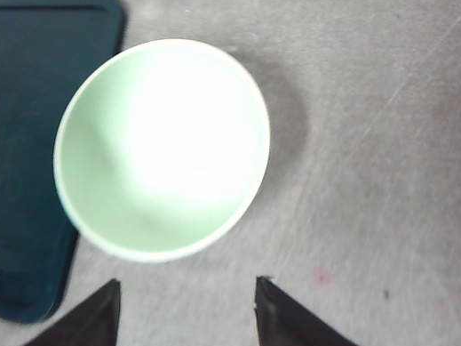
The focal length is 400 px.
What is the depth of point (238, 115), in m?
0.269
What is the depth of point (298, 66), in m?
0.286
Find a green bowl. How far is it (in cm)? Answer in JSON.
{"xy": [162, 146], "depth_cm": 30.6}
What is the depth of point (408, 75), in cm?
26.5
